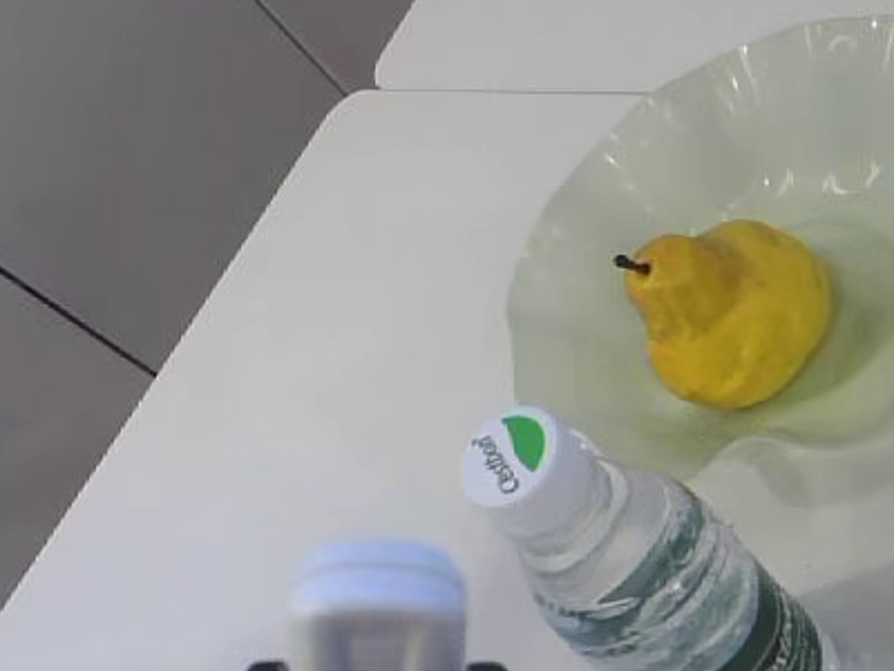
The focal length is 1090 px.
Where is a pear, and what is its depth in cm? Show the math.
Position in the image: (734, 309)
Opposite edges: (649, 334), (833, 296)
Apparent span = sqrt((833 - 649)^2 + (334 - 296)^2) = 188 px
Actual span ≈ 7.2 cm
Distance = focal length * actual span / apparent span = 1090 * 7.2 / 188 = 41.7 cm
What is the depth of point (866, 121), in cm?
46.4
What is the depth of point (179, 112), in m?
1.226
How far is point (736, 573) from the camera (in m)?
0.321
